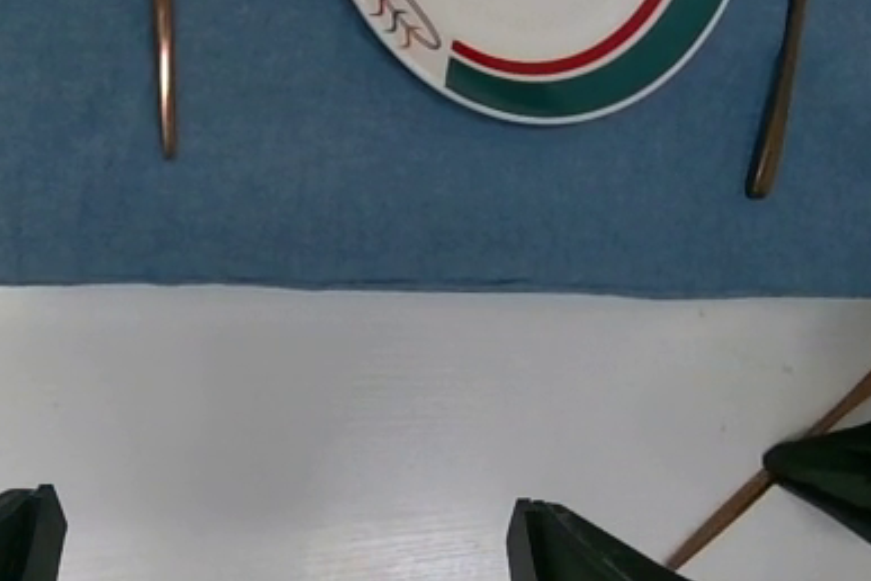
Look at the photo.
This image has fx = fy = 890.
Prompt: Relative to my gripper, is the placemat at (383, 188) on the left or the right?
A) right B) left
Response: A) right

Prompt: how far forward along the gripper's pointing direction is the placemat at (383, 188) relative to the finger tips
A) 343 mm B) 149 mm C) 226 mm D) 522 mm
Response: C) 226 mm

